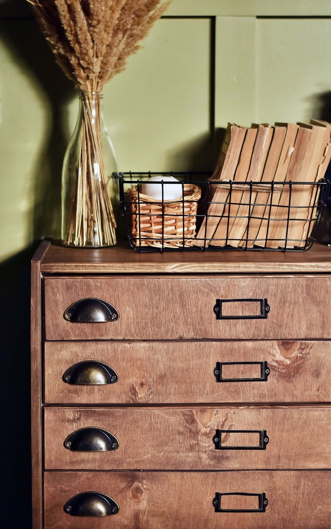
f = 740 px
How long is the black wire basket at (221,213), as best you can tell in cm? Digits only.
=> 30.7
Can you estimate how long the clear glass bottle vase at (89,180) is in cm? Digits only.
=> 24.2
Width of the wicker basket at (164,219) greater than 5 cm?
=> yes
How wide does the clear glass bottle vase at (89,180) measure in cm? Digits only.
=> 8.0
